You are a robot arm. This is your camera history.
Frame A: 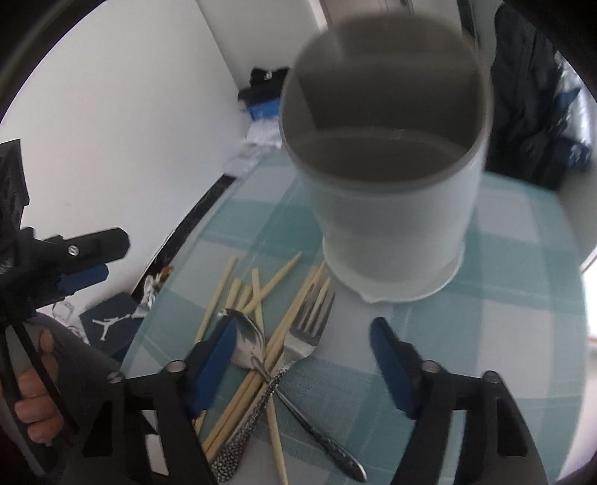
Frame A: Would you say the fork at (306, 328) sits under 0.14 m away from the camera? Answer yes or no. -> No.
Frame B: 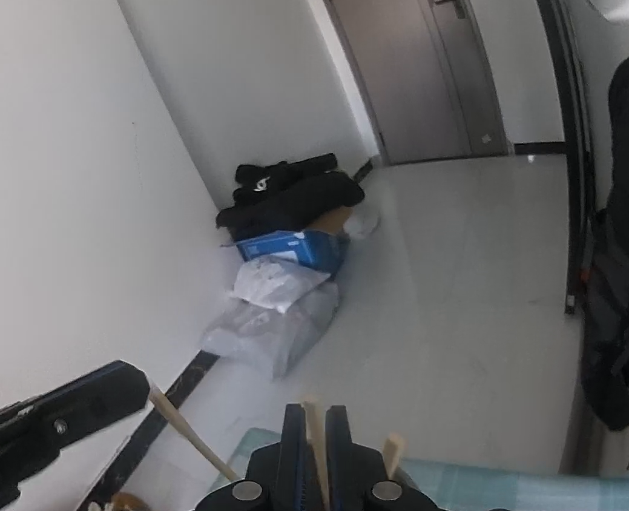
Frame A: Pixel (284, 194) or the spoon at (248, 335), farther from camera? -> Pixel (284, 194).
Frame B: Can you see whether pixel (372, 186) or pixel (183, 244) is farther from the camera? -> Pixel (372, 186).
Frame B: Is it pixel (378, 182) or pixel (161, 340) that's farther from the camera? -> Pixel (378, 182).
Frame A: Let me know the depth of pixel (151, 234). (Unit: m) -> 0.860 m.
